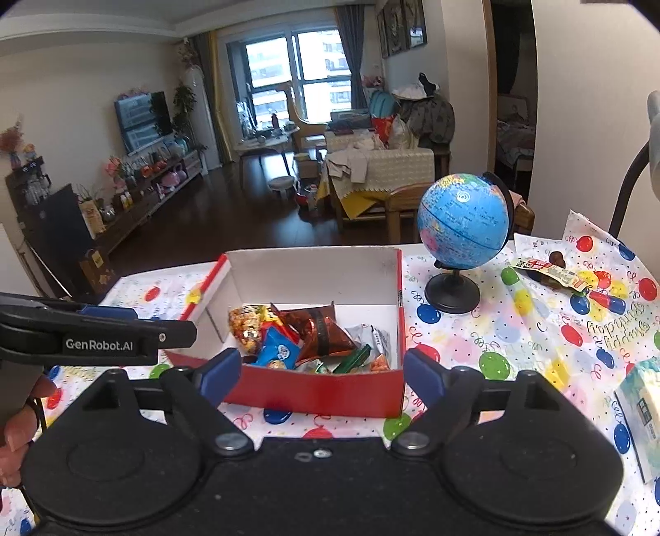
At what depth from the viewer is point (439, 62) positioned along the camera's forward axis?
159.9 cm

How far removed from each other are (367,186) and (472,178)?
5.330ft

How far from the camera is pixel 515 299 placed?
0.437 meters

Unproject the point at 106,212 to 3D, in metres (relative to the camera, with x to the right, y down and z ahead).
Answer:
(-2.046, -0.642, 2.320)

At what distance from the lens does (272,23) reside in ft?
11.052

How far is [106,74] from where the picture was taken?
219.5cm

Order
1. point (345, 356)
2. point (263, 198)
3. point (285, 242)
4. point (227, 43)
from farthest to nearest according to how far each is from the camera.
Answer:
point (227, 43)
point (263, 198)
point (285, 242)
point (345, 356)

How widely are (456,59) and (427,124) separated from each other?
514mm

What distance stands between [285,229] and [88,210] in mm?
1756

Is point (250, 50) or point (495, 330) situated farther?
point (250, 50)

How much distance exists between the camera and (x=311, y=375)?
282 millimetres

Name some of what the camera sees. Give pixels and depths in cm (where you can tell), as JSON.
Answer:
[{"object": "tissue pack", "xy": [643, 404]}, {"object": "balloon-print cloth", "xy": [536, 330], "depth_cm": 37.6}, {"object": "black stand", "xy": [452, 292], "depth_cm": 47.7}]

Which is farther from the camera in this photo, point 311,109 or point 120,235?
point 311,109

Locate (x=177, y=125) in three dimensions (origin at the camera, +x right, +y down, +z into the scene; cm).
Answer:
(-211.2, -223.8, 366.9)

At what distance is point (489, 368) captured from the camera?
0.361 metres

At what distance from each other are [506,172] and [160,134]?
4.314 metres

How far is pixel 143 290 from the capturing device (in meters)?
0.620

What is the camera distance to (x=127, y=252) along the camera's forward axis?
98.56 inches
